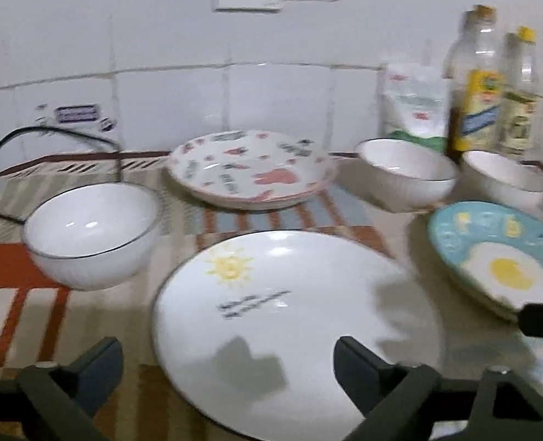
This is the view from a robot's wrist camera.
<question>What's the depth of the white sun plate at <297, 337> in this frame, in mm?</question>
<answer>286 mm.</answer>
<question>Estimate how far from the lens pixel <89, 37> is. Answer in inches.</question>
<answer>18.3 in.</answer>
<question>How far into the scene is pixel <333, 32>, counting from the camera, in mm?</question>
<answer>529 mm.</answer>
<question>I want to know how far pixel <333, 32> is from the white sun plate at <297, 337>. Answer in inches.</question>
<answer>16.9 in.</answer>
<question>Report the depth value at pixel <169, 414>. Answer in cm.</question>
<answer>23.1 cm.</answer>
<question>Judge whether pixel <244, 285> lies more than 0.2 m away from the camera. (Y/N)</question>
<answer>Y.</answer>
